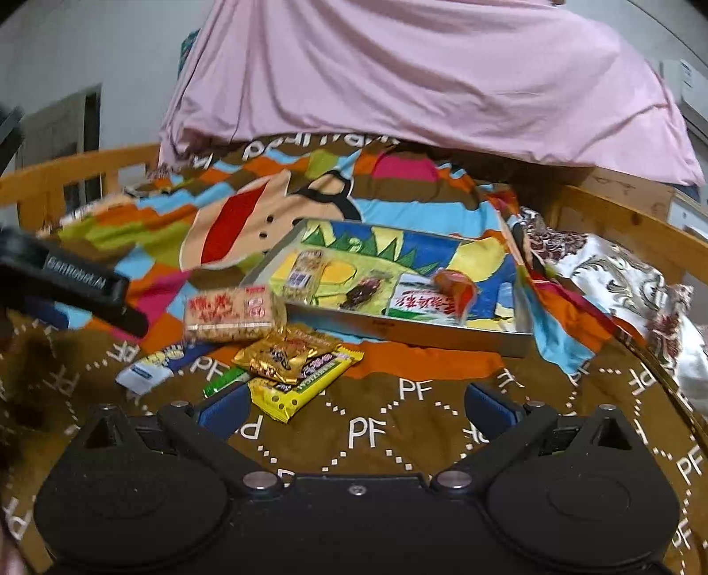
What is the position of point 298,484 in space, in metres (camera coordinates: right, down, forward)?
(-0.012, 0.034, 0.056)

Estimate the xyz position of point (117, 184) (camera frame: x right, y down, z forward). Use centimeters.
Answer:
(-58.2, -29.1, 60.0)

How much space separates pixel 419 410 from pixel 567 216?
2.317 ft

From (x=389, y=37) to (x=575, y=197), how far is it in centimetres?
62.3

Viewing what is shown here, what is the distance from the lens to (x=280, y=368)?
275 millimetres

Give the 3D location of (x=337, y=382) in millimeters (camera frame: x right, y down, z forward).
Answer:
(-19, 69, 289)

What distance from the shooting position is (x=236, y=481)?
5.4 cm

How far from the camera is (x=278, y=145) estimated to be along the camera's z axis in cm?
69.1

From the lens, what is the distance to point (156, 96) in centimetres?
95.3

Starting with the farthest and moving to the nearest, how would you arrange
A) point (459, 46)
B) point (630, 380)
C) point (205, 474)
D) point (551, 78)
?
point (459, 46) → point (551, 78) → point (630, 380) → point (205, 474)

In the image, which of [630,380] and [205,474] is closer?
[205,474]

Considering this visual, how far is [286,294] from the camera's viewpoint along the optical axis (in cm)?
38.7

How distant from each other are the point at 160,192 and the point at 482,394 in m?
0.69

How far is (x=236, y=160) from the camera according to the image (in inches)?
26.77

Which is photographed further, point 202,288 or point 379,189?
point 379,189

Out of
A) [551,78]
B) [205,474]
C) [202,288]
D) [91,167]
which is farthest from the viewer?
[551,78]

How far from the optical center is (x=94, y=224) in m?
0.40

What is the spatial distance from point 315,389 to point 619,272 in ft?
1.54

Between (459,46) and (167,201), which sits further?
(459,46)

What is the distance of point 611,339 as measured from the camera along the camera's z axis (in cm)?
28.3

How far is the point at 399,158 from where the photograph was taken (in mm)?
699

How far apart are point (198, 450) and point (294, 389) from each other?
205mm

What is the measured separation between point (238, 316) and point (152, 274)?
181 mm
